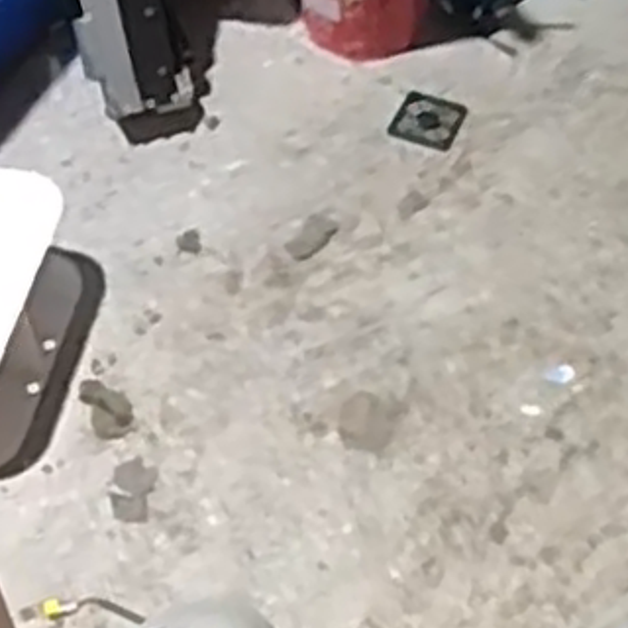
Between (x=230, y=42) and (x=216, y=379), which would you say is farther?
(x=230, y=42)

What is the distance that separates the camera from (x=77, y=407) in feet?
3.60

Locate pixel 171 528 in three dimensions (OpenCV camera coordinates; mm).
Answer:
(-112, 167, 1018)

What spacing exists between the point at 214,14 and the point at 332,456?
0.58m

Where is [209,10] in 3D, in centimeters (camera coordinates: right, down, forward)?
(-11.6, -33.5, 138.5)

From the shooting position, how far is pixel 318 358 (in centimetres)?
111.6

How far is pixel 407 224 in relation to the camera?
1.22 meters

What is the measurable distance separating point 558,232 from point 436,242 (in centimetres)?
11.4

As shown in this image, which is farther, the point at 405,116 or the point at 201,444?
the point at 405,116

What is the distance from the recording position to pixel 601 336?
1123mm

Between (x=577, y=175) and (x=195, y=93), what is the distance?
0.39 m

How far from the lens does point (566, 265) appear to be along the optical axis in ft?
3.85

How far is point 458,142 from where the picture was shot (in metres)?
1.28

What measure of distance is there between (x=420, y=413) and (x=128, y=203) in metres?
0.37

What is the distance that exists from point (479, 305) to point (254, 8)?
517 millimetres

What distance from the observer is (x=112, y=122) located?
1282 millimetres

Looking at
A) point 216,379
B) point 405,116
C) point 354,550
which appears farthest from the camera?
point 405,116

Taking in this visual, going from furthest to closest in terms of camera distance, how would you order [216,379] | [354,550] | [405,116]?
[405,116] → [216,379] → [354,550]

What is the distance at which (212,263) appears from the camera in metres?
1.19

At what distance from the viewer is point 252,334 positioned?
3.702 feet

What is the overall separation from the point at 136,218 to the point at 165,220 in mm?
29

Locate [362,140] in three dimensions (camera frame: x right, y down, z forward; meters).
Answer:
(0.049, -0.176, 1.278)
